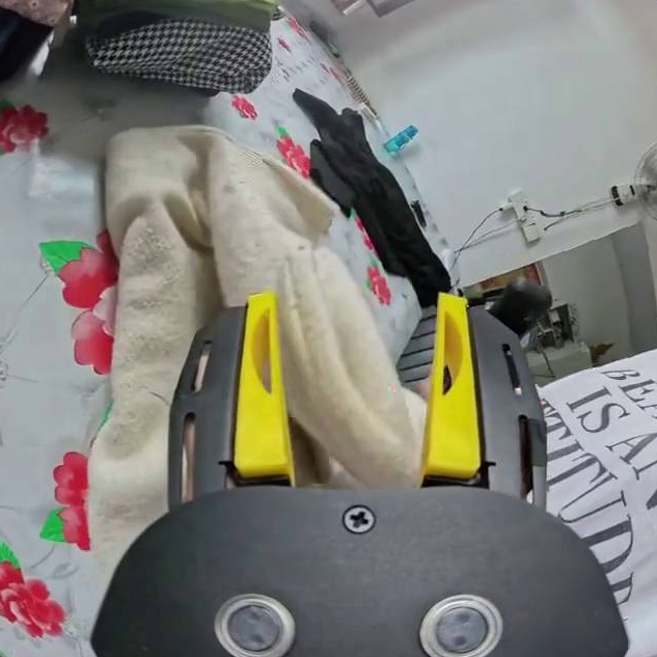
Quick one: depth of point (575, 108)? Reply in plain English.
Point (575, 108) lies at roughly 102.1 centimetres from the camera.
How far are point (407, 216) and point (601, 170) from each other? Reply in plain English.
The 3D distance between point (407, 216) and point (601, 170) comes to 143.9 centimetres.
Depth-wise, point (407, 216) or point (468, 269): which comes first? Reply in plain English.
Between point (407, 216) and point (468, 269), the lens is nearest to point (407, 216).
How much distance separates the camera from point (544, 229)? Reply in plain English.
The scene depth at point (544, 229) is 142.8 centimetres.
